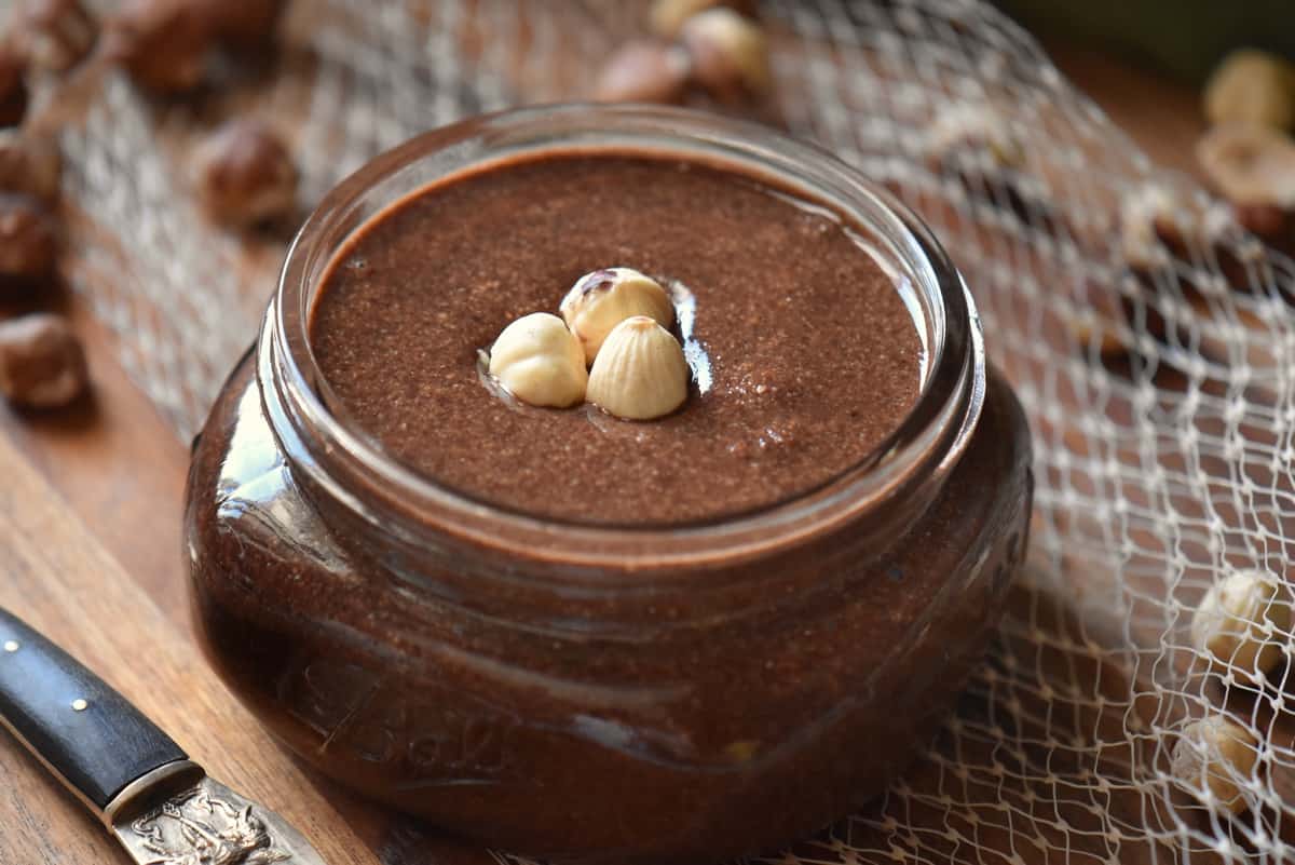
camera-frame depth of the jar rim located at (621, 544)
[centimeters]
The jar rim located at (621, 544) is at a depth of 25.9 centimeters.
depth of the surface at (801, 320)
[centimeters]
The surface at (801, 320) is at a depth of 29.6 centimeters.
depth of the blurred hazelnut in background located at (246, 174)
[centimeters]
The blurred hazelnut in background located at (246, 174) is at a depth of 36.9 centimeters.
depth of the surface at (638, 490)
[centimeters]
The surface at (638, 490) is at a depth of 27.3 centimeters.
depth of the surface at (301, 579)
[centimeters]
The surface at (301, 579) is at a depth of 27.6 centimeters.
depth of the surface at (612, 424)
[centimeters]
The surface at (612, 424) is at a depth of 28.1 centimeters.
